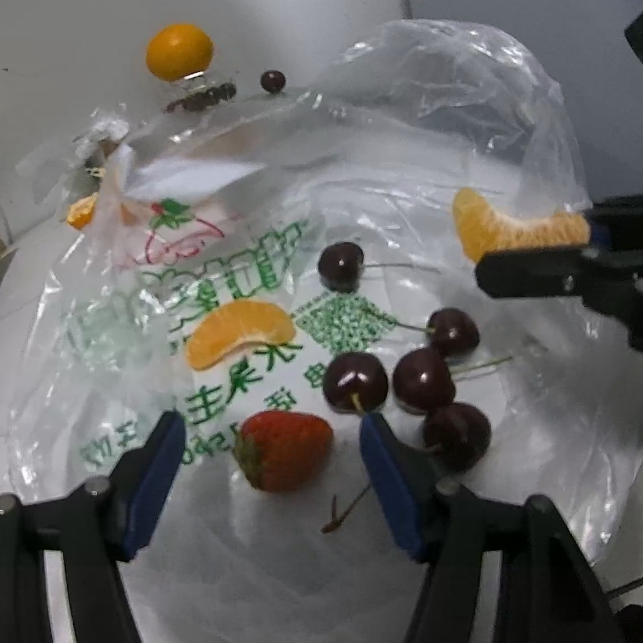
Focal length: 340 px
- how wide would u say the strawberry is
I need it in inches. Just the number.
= 1.4
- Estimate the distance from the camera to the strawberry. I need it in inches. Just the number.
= 4.4
